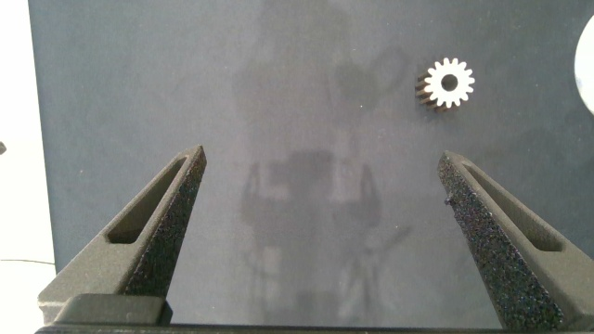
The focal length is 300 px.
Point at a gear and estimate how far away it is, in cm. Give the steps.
Position in the image: (444, 88)
Edge pixels: (429, 68), (460, 101)
Size in the image = √((460 - 429)² + (101 - 68)²) = 45 px
Physical size ≈ 3.9 cm
Depth = focal length × physical size / size in the image = 300 × 3.9 / 45 = 26.0 cm
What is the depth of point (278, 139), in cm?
29.1
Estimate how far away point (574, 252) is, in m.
0.076
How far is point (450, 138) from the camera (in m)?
0.285
